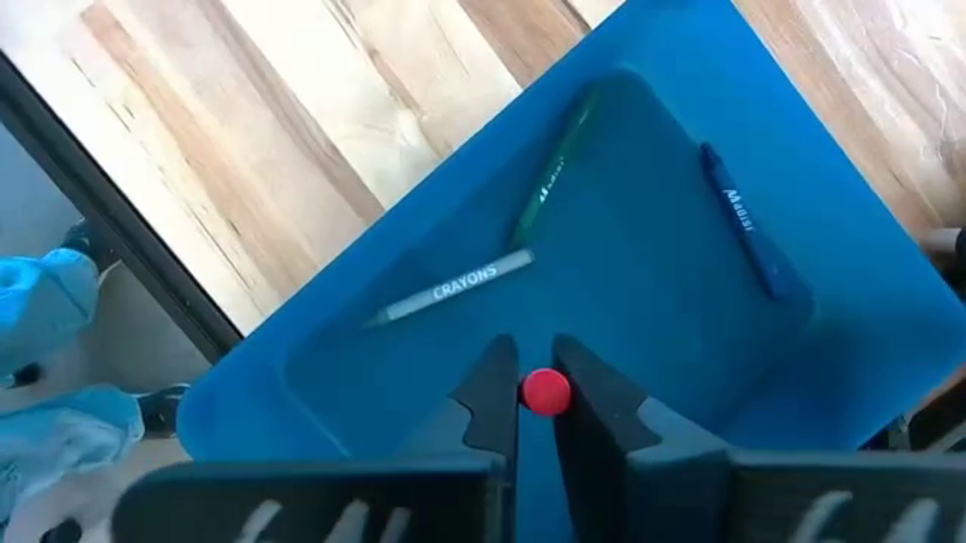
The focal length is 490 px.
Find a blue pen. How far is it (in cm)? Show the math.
Position in the image: (773, 269)
Endpoints: (700, 148), (788, 294)
Size in the image = sqrt((788 - 700)^2 + (294 - 148)^2) = 170 px
True size: about 9.0 cm
Depth = focal length * true size / size in the image = 490 * 9.0 / 170 = 25.9 cm
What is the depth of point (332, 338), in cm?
24.3
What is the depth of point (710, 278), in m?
0.251
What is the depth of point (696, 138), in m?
0.240
